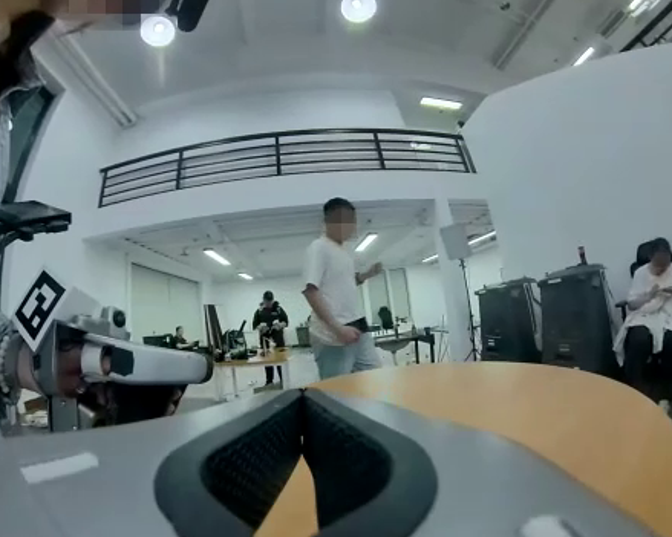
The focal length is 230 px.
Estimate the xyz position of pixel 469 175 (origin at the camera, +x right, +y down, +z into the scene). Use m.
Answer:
(1.838, -1.283, 2.914)

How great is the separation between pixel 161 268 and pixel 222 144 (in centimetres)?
270.0

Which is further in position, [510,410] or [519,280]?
[519,280]

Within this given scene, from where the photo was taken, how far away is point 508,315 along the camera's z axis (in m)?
1.947

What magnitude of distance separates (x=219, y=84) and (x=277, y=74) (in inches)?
32.16

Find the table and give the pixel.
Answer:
(539, 421)

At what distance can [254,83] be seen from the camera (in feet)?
8.724

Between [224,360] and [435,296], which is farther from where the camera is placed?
[435,296]

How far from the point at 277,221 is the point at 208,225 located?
94.5 cm

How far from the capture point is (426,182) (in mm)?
2780

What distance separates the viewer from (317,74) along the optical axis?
2.748 m

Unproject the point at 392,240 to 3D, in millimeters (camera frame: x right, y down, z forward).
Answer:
(1127, -550, 4589)

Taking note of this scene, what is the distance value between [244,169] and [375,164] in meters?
1.660

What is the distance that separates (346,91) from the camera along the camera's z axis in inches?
121.30

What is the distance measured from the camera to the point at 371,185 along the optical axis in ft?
8.685

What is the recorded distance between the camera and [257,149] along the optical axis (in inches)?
103.56

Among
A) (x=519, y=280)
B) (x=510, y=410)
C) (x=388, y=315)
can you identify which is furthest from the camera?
(x=388, y=315)

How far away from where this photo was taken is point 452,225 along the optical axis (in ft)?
7.472
